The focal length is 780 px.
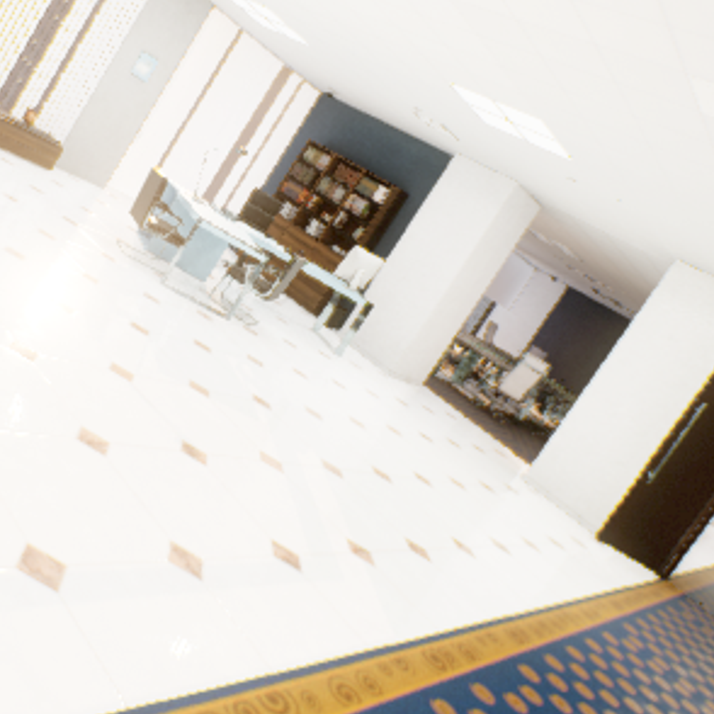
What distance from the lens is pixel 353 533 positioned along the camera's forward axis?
15.5 ft

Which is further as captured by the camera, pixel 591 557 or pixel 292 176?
pixel 292 176

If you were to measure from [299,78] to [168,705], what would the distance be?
1143 centimetres

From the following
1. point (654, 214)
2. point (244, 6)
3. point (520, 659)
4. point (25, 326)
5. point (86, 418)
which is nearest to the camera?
point (86, 418)

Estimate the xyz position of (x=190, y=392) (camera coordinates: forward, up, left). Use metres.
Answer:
(5.05, -0.21, 1.11)

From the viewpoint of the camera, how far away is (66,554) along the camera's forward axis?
8.90 ft

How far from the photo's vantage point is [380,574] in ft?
14.6

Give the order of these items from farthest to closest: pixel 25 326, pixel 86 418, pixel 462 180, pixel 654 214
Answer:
1. pixel 462 180
2. pixel 654 214
3. pixel 25 326
4. pixel 86 418

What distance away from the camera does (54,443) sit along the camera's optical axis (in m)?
3.31

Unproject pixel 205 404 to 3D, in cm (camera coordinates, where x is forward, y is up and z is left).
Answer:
(503, -28, 100)

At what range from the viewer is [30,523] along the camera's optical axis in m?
2.72

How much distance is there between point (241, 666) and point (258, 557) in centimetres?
82

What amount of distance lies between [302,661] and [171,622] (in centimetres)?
60

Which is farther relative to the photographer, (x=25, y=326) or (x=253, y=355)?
(x=253, y=355)

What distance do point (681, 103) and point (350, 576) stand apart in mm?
3120

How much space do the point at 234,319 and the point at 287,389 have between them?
1511 millimetres

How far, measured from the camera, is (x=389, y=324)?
10.9 metres

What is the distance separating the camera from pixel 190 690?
2.58 m

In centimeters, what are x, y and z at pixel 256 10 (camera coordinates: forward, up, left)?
(869, 414, 119)

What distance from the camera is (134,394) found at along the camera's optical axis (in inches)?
173

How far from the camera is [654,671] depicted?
6.10 metres

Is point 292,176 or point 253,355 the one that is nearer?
point 253,355

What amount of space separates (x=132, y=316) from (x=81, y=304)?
57cm
